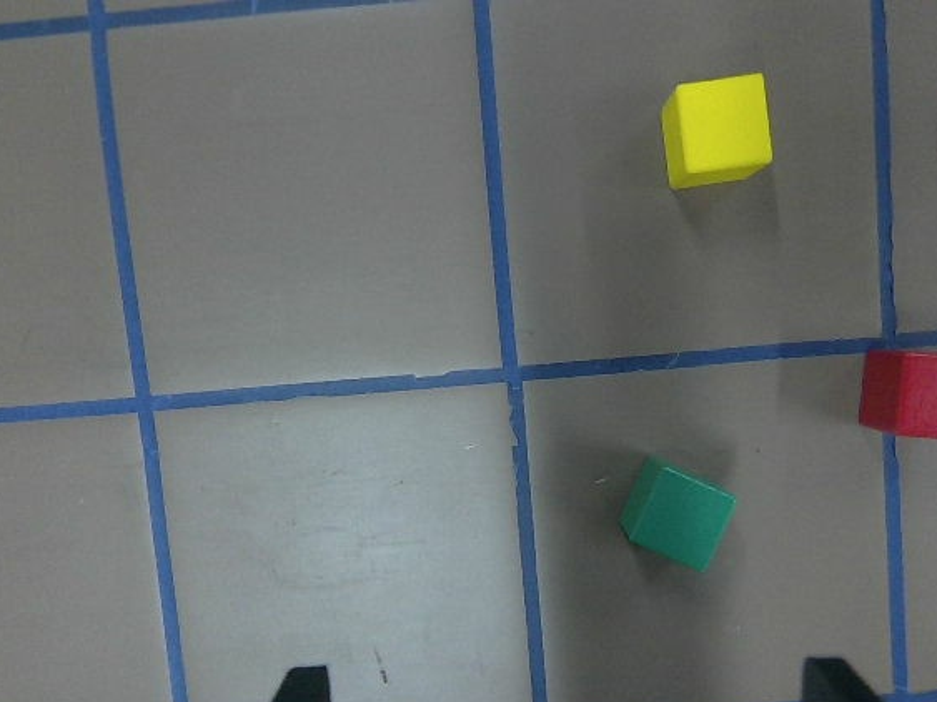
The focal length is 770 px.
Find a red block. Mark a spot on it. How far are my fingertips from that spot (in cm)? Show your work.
Where the fingertips would meet: pixel (560, 678), depth: about 16.0 cm
Red block: pixel (919, 395), depth: about 44.6 cm
Forward = object depth - fingertip depth = 44.6 - 16.0 = 28.6 cm
Right of the fingertips: about 23.0 cm
Down from the fingertips: about -6.0 cm
Distance = sqrt(forward^2 + right^2 + down^2) = sqrt(28.6^2 + 23.0^2 + (-6.0)^2) = 37.2 cm
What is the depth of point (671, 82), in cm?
48.0
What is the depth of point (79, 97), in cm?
48.3
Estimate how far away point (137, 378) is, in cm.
50.0
